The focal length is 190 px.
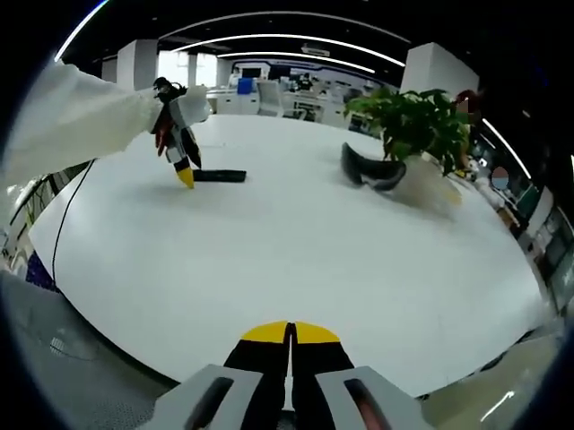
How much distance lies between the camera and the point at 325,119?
2.23 meters

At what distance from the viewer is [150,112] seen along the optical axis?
0.715ft

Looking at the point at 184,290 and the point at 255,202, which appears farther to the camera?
the point at 255,202

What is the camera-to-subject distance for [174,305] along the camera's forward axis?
0.18m

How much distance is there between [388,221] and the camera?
347 mm

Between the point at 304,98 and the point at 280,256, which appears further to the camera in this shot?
the point at 304,98

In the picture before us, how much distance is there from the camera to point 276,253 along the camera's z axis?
0.26m

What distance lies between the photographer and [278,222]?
0.997ft

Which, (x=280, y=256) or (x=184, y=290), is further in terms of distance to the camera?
(x=280, y=256)

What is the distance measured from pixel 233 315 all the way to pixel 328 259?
0.15m

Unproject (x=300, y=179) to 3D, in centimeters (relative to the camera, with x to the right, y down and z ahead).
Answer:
(2.8, -11.5, 41.6)

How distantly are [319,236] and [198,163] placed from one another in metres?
0.31

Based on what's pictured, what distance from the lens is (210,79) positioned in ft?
11.44

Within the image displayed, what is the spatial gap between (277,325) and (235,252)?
0.17 m

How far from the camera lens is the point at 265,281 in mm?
226

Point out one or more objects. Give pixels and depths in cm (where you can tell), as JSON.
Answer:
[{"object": "potted green plant", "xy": [415, 125], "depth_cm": 30.4}, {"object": "thin black cable", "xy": [66, 209]}]

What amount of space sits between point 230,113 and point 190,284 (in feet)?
9.04

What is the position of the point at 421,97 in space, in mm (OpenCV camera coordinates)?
(357, -358, 312)
